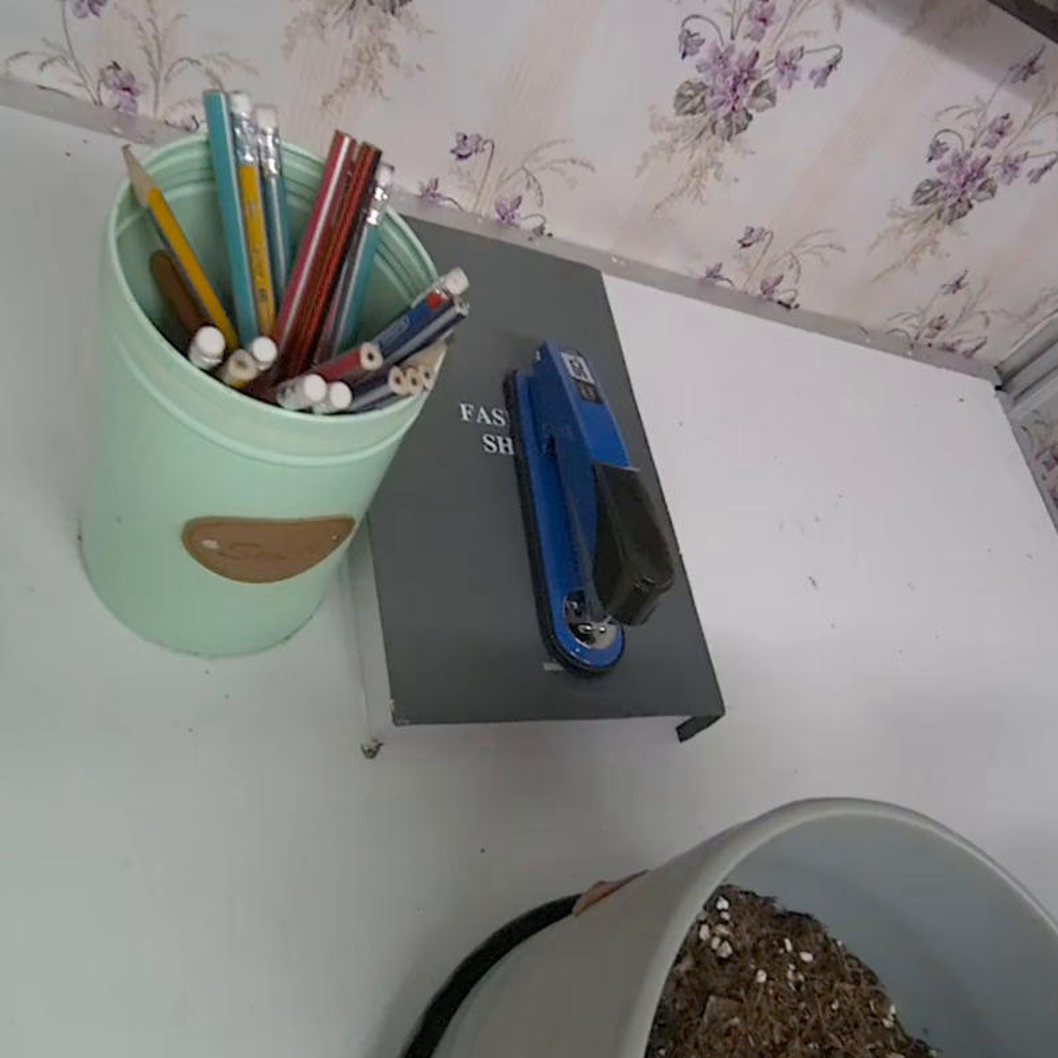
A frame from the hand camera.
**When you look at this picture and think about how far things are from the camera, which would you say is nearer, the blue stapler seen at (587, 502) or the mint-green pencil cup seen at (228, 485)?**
mint-green pencil cup

